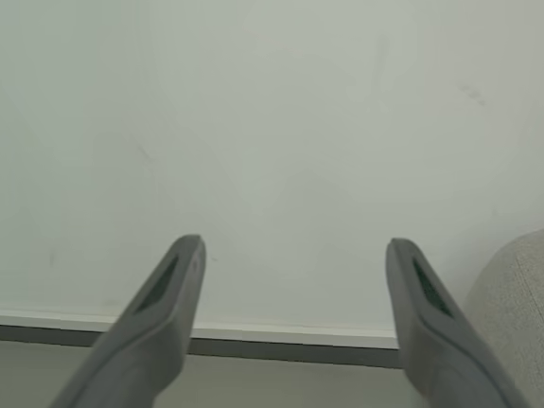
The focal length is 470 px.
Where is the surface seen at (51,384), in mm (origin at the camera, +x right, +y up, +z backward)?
(-367, -300, -770)

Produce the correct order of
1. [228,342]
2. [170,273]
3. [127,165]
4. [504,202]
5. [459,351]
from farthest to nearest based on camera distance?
[228,342], [127,165], [504,202], [170,273], [459,351]

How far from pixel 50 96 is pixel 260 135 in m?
0.290

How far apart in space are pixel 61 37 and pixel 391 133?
431mm

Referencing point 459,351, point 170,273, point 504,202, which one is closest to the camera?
point 459,351

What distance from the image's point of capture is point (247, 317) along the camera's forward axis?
0.748m

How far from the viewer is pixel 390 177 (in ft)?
1.938

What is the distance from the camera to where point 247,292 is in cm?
72.4

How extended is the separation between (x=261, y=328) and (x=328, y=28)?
463mm

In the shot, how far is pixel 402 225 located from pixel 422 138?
0.124 meters

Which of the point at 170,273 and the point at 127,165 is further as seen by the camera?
the point at 127,165

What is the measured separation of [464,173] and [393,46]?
180 mm

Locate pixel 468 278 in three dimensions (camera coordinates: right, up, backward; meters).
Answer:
(0.276, -0.105, -0.631)

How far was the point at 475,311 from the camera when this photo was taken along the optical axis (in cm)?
43.4

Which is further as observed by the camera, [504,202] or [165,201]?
[165,201]

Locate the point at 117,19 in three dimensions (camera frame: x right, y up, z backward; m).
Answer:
(-0.187, 0.223, -0.574)

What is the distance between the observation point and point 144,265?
74.1 centimetres

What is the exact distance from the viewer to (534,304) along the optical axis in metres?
0.356

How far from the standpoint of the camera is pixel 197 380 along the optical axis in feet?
2.449

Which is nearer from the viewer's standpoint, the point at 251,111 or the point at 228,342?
the point at 251,111

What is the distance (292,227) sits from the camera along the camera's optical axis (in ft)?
2.144

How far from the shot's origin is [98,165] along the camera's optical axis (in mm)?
672

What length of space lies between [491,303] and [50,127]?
60.2 cm
